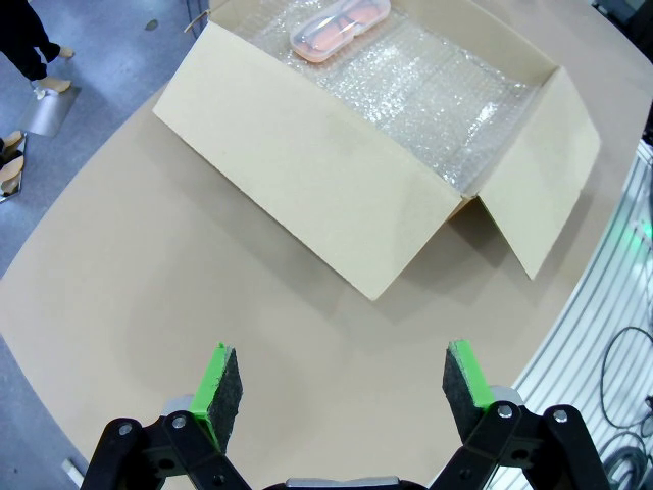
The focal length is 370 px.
### How far is point <406, 291> from me, looking through this camera? Measure in cm. Use a full sentence.
The estimated depth of point <406, 291> from the camera is 40.1 cm.

### How far away from the viewer does the pink case at <339, 29> sit? Measure in cm. Use a full sentence.
The distance from the camera to the pink case at <339, 29> is 43.4 cm.

### Camera distance of point <423, 58>? Measure in cm. Use a full sentence.
In camera coordinates, point <423, 58> has a depth of 44.6 cm.

### Which sits closer to the camera, point <365, 45> or point <37, 435>, in this frame? Use a full sentence.
Between point <37, 435> and point <365, 45>, the nearer to the camera turns out to be point <365, 45>.

### Please report the distance between the lens and point <330, 14>. Measure in cm. Use a full sentence.
Point <330, 14> has a depth from the camera of 43.5 cm.

### What's the depth of point <309, 91> in this frame? Measure in cm. Use a full sentence.
From where the picture was taken, point <309, 91> is about 33.6 cm away.

### What distance is point <287, 451> from the camera at? Measure in cm. Use a full sentence.
From where the picture was taken, point <287, 451> is about 36.5 cm away.

